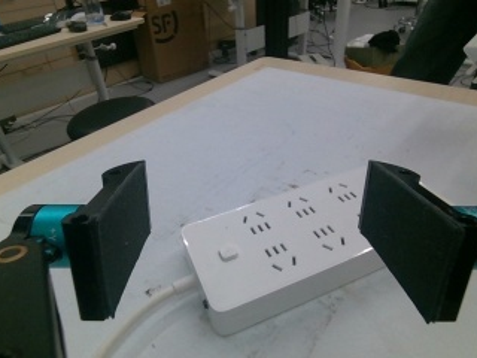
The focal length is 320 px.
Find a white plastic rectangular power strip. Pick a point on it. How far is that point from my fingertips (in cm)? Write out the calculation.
Where the fingertips would meet: at (254, 200), depth ~ 11.4 cm
White plastic rectangular power strip: at (280, 249), depth ~ 24.0 cm
Ahead = object depth - fingertip depth = 24.0 - 11.4 = 12.6 cm
Right of the fingertips ~ 3.1 cm
Down from the fingertips ~ 4.5 cm
Straight-line distance = sqrt(ahead**2 + right**2 + down**2) = sqrt(12.6**2 + 3.1**2 + 4.5**2) = 13.7 cm
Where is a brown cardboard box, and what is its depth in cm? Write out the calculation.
Position in the image: (170, 38)
Edge pixels: (136, 43), (205, 34)
Size in pixels = sqrt((205 - 136)**2 + (43 - 34)**2) = 70 px
Actual size ~ 58.5 cm
Depth = focal length * actual size / size in pixels = 320 * 58.5 / 70 = 267.4 cm
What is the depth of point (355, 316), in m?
0.224
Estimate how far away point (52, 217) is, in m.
0.080
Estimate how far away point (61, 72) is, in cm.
172.5
